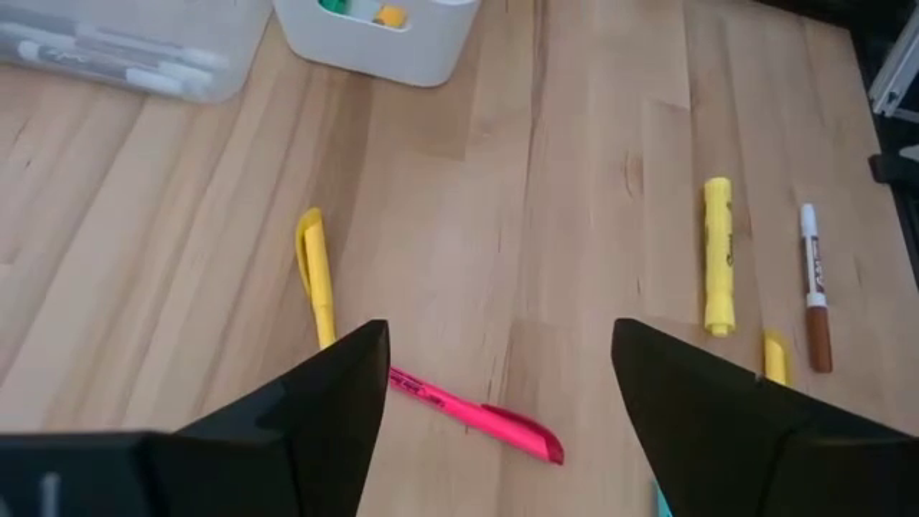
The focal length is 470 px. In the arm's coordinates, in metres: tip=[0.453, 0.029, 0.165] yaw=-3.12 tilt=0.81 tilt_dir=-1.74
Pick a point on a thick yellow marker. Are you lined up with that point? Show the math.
Thick yellow marker: pixel (720, 231)
Spot straight below the gripper: (426, 425)
Error right in the image ≈ 0.205 m
Error up in the image ≈ 0.133 m
Image right, in the arm's axes = (cos(yaw), sin(yaw)) = (cos(-3.12), sin(-3.12)) = (-1.000, -0.022)
Image up, in the arm's axes = (-sin(yaw), cos(yaw)) = (0.022, -1.000)
Move = error right * image right + error up * image up = 0.205 * (-1.000, -0.022) + 0.133 * (0.022, -1.000) = (-0.202, -0.138) m
Goal = tip + move = (0.453, 0.029) + (-0.202, -0.138) = (0.251, -0.109) m
Distance to move = sqrt((-0.202)^2 + (-0.138)^2) = 0.245 m
Lined up (within 0.02 m)? 0.245 >= 0.02, so no
